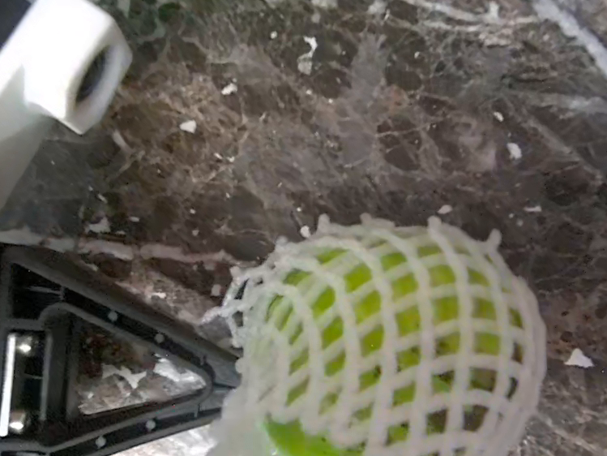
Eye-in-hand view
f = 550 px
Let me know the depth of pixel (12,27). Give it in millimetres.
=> 158mm
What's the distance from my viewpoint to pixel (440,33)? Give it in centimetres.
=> 20.6cm
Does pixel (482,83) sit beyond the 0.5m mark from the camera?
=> no
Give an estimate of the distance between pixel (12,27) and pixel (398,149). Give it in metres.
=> 0.128m
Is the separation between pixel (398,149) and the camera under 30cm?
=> yes
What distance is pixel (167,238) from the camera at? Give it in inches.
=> 8.3in
